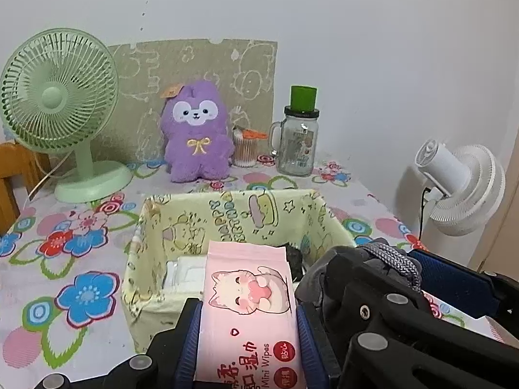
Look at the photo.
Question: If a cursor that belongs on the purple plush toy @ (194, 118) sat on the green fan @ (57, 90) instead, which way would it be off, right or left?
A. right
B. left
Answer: B

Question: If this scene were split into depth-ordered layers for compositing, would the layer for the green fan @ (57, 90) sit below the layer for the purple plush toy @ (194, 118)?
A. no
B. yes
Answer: A

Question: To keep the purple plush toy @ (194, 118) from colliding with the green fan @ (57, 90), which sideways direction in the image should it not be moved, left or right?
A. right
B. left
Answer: B

